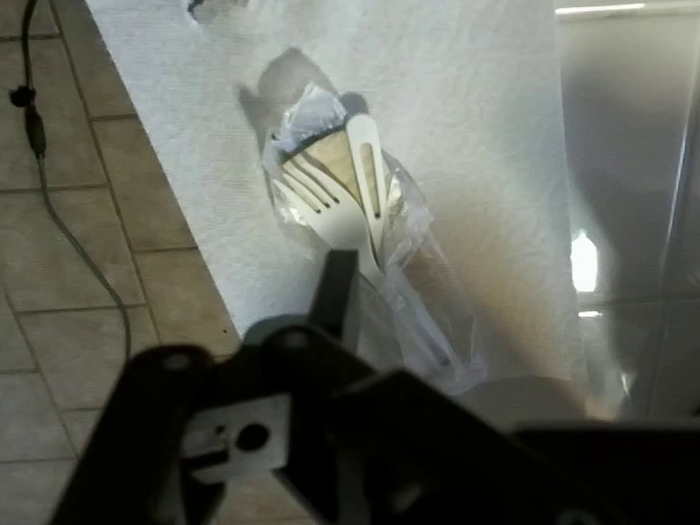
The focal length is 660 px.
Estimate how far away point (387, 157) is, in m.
0.295
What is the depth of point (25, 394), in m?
1.593
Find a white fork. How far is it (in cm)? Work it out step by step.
Position in the image: (322, 202)
Edge pixels: (285, 165), (373, 253)
Apparent size = sqrt((373 - 285)^2 + (253 - 165)^2) = 124 px
Physical size ≈ 5.9 cm
Depth = focal length * physical size / apparent size = 660 * 5.9 / 124 = 31.4 cm
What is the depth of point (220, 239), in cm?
30.0
